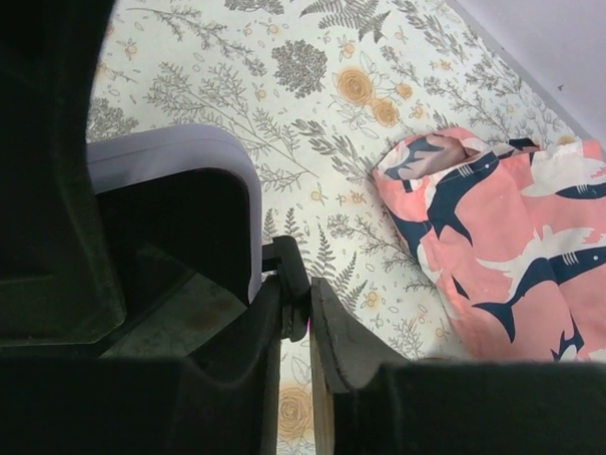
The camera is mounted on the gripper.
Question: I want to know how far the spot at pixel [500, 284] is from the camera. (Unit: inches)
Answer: Around 15.2 in.

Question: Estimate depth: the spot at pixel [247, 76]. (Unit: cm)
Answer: Maybe 40.3 cm.

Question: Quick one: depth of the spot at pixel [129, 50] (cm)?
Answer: Around 37.0 cm.

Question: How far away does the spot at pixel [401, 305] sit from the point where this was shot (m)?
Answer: Depth: 0.408 m.

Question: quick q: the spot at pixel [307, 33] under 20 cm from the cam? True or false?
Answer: false

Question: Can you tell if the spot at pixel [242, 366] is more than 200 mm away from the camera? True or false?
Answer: false

